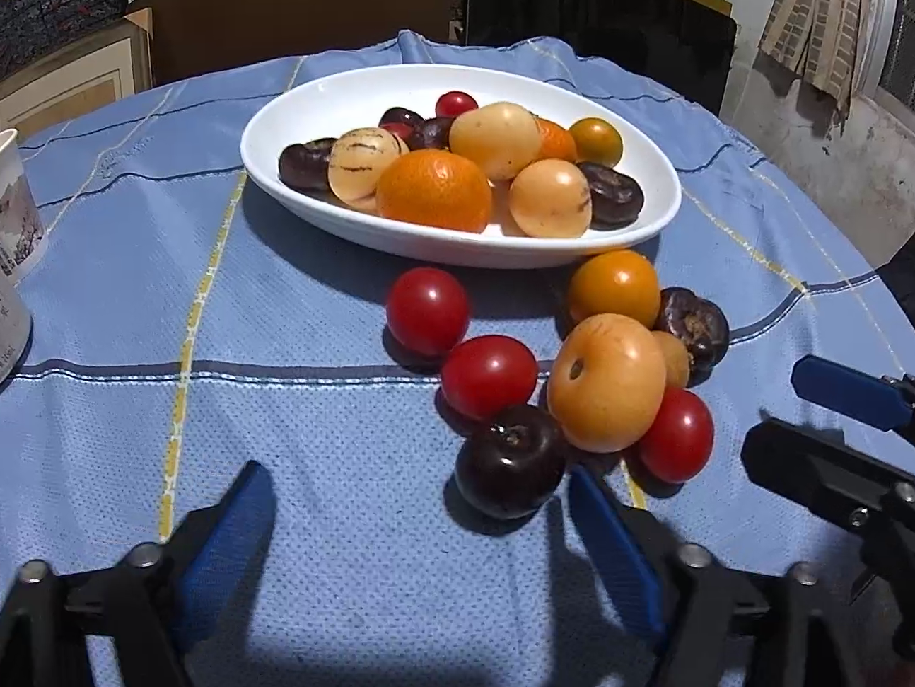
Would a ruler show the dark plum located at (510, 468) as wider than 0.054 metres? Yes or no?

No.

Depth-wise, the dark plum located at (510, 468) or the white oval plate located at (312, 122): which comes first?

dark plum

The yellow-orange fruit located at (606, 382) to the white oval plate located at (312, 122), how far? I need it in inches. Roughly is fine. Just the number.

10

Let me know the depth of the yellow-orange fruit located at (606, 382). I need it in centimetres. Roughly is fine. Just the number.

12

